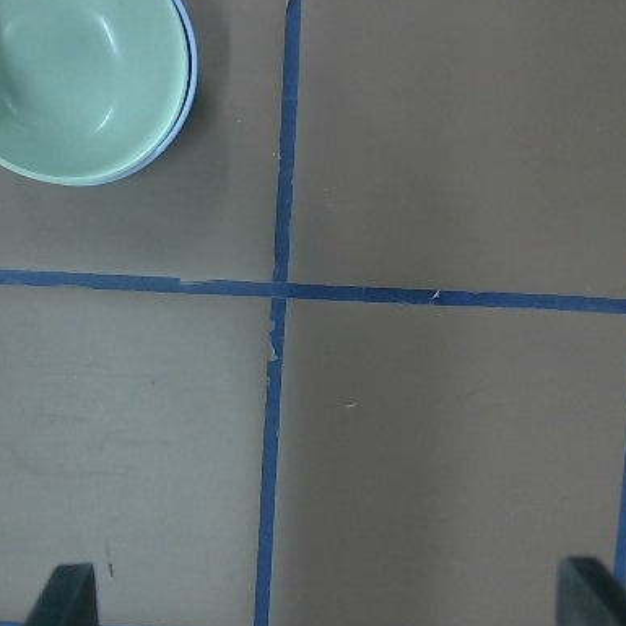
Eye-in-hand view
On which side, left or right, of the fingers is the small pale powder-blue glossy bowl at (191, 69)? left
The small pale powder-blue glossy bowl at (191, 69): still ahead of the fingertips after they advance 0.59 meters in the direction they face? no
Along the gripper's own up/down axis, how far is the small pale powder-blue glossy bowl at (191, 69) from the gripper's pointing line (m)? Roughly is fine. up 0.16
